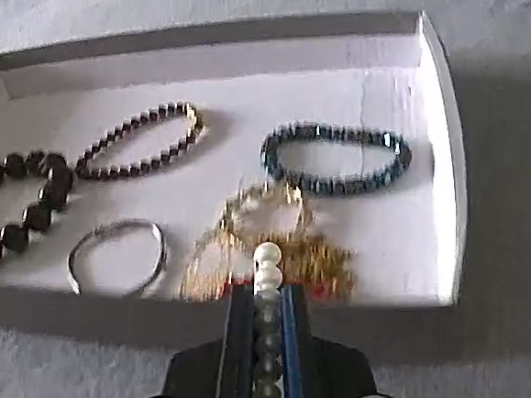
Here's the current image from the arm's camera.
The depth of the jewellery located at (x=378, y=180) is 24.1 cm.
In the real world, the longest dimension of the jewellery located at (x=378, y=180) is about 6.9 cm.
